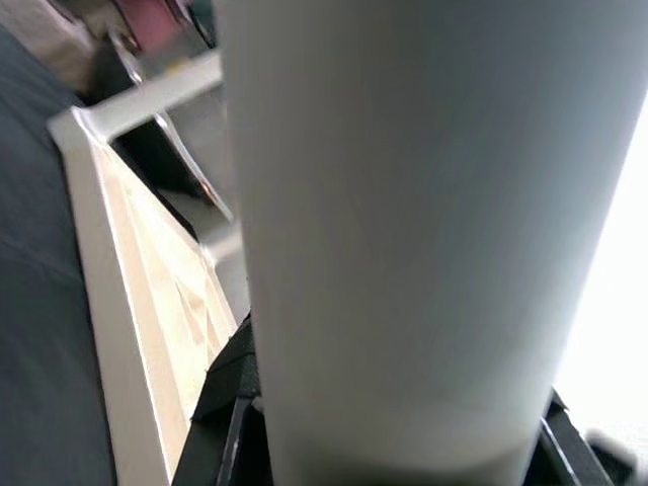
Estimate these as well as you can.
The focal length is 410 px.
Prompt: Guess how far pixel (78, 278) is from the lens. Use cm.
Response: About 33.1 cm from the camera.

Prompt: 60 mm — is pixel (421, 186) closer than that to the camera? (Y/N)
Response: Y

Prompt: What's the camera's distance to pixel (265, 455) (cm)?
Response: Looks like 6.4 cm.

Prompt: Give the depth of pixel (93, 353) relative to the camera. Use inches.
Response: Somewhere near 11.8 in.

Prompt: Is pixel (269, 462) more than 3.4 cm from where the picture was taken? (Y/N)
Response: Y

